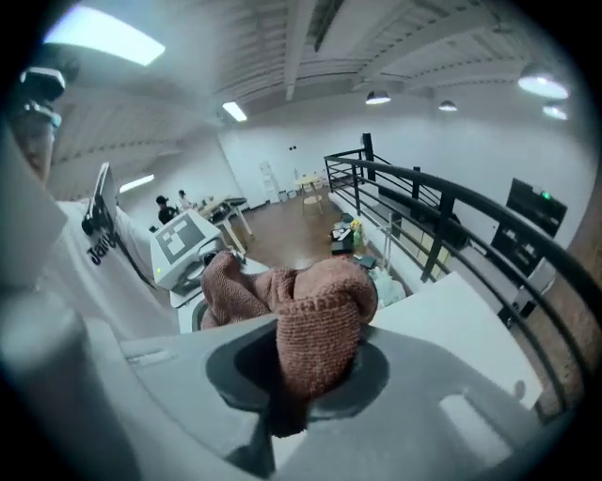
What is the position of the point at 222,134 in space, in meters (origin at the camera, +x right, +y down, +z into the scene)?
(-2.220, -2.980, 3.045)

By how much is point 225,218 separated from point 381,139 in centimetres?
489.7

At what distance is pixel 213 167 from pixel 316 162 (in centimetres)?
313.8

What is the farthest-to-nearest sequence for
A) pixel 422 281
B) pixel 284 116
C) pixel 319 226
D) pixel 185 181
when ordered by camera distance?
pixel 185 181, pixel 284 116, pixel 319 226, pixel 422 281

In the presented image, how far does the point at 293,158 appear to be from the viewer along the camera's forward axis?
12.616ft

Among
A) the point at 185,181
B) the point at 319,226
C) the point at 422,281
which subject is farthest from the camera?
the point at 185,181

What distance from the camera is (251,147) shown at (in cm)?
347.3

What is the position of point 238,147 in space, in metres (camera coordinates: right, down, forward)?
(-1.804, -2.679, 3.326)

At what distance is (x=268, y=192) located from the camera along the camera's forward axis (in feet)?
13.603

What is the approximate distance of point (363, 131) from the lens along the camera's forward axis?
3.447 meters

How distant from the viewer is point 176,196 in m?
3.735

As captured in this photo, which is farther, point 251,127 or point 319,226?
point 251,127

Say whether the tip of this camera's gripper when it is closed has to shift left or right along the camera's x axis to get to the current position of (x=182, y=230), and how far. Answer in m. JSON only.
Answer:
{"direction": "left", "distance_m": 0.138}

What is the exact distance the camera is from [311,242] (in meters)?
2.375

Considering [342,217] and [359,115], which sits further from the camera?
[359,115]

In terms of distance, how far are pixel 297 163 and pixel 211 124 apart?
2.804 meters

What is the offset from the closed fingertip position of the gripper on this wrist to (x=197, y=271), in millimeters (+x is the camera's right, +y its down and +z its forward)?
(-111, -21, 28)

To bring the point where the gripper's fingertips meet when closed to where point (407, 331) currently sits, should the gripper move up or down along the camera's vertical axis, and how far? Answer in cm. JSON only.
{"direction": "down", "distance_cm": 21.9}

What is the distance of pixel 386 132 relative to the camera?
11.254ft

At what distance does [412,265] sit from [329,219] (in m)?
1.843

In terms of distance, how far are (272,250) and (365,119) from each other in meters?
4.560

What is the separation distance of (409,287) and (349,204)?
1827 millimetres

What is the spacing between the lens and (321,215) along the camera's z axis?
2961 millimetres

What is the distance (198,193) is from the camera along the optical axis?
3.857 metres

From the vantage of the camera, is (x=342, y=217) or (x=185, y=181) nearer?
(x=342, y=217)

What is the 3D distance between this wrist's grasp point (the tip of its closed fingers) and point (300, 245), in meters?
2.292

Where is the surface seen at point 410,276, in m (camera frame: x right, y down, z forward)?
(0.955, 0.301, 1.076)
